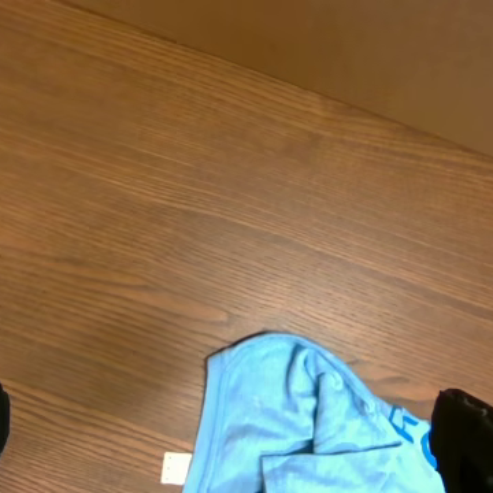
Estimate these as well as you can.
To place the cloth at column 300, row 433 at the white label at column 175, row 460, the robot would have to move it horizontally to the left in the image.
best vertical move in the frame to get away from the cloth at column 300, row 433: up
